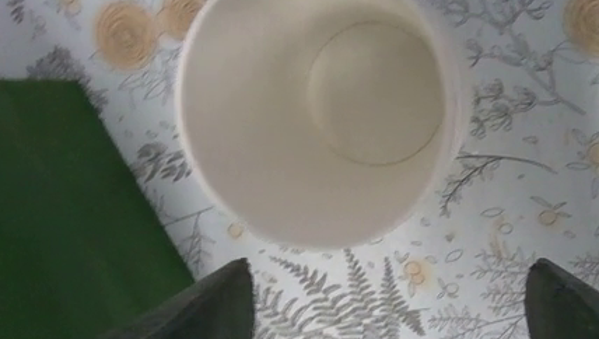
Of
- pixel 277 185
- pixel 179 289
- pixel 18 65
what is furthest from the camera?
pixel 18 65

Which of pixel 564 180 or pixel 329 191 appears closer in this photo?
pixel 329 191

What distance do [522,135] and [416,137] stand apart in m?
0.067

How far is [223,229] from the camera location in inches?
14.38

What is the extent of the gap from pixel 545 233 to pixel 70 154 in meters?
0.255

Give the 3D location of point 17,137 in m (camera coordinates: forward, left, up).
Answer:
(0.317, 0.135, 0.015)

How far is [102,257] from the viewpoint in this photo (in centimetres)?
32.2

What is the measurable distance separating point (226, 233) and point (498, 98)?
174 mm

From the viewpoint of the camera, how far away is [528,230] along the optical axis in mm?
304

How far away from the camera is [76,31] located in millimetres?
379

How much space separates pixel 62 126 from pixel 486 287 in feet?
0.805

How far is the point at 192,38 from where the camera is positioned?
192mm

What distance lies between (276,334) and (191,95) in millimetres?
207

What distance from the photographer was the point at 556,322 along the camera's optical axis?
115 millimetres

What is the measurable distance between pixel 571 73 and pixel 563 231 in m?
0.081

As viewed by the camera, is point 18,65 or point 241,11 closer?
point 241,11

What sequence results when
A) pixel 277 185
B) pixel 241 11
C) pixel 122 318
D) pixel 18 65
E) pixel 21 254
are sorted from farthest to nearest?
pixel 18 65 → pixel 122 318 → pixel 21 254 → pixel 277 185 → pixel 241 11

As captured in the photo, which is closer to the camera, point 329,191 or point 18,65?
point 329,191

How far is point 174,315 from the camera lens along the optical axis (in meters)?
0.110

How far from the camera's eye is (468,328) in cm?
32.3

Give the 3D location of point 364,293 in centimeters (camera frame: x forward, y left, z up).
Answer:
(34.1, -3.8, -7.1)

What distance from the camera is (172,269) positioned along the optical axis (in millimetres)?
364

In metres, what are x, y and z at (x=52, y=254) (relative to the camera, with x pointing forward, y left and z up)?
(0.295, 0.112, -0.039)
